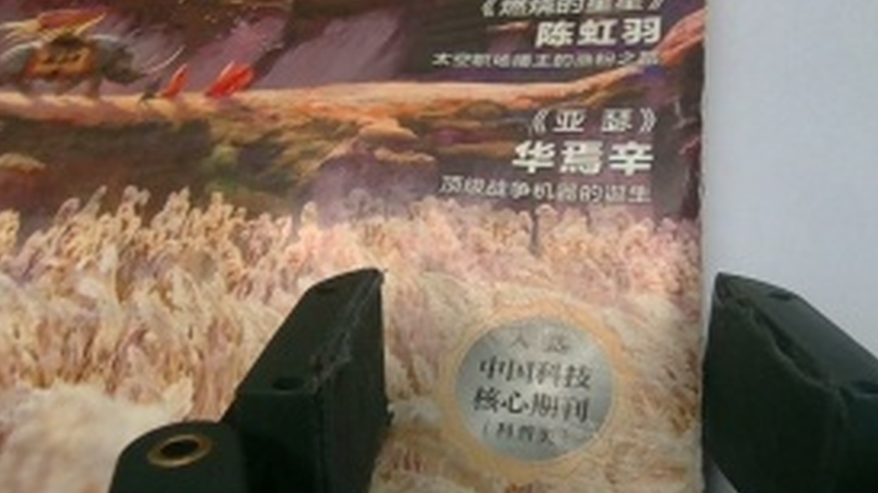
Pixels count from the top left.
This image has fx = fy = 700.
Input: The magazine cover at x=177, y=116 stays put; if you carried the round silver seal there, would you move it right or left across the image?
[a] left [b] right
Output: a
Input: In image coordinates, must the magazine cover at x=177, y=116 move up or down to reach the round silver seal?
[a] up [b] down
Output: b
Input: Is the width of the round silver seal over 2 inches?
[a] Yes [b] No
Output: b
